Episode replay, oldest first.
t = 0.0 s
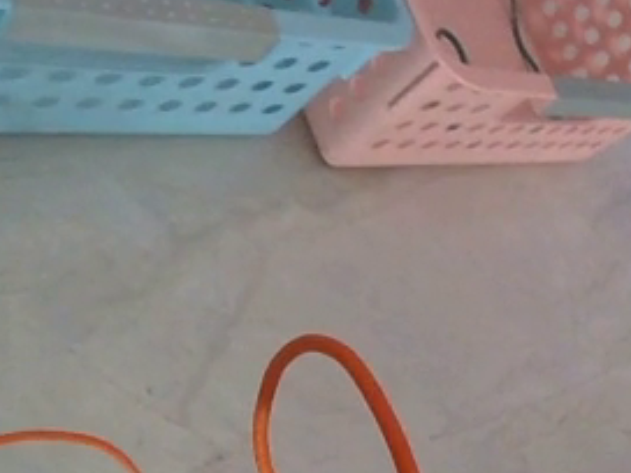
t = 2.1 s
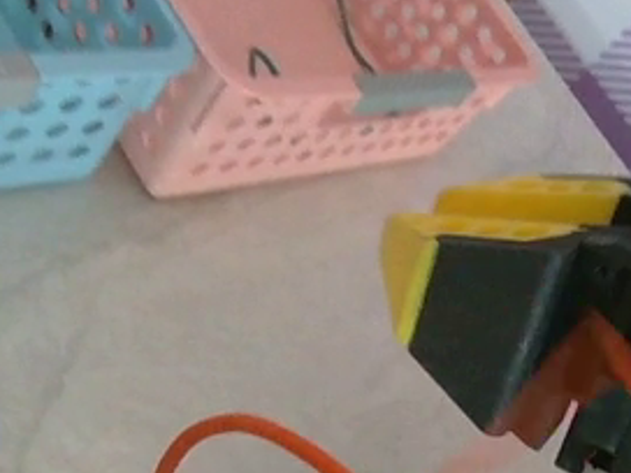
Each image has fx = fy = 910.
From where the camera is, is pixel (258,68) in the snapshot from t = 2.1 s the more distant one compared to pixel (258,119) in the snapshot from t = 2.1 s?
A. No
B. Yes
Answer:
B. Yes
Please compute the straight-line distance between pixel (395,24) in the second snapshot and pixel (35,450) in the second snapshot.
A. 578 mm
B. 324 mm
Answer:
B. 324 mm
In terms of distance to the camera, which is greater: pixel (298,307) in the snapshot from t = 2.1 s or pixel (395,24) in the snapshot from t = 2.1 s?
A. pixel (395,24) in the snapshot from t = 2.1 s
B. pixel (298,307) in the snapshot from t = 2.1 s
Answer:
A. pixel (395,24) in the snapshot from t = 2.1 s
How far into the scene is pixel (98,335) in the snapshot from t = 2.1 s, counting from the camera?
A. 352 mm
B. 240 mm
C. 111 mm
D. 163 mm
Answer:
A. 352 mm
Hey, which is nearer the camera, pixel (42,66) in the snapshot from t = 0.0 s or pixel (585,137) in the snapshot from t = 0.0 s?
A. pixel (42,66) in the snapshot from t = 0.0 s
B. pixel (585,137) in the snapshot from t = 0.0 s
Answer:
A. pixel (42,66) in the snapshot from t = 0.0 s
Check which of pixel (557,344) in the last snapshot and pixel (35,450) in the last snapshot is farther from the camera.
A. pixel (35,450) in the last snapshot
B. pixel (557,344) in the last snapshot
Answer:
A. pixel (35,450) in the last snapshot
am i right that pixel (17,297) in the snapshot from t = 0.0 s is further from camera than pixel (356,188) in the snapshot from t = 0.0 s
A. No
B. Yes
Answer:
A. No
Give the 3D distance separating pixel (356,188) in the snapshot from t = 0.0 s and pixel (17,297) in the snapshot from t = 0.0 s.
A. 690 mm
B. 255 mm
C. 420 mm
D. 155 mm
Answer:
D. 155 mm
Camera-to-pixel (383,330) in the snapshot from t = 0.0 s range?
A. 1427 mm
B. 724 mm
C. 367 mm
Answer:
C. 367 mm
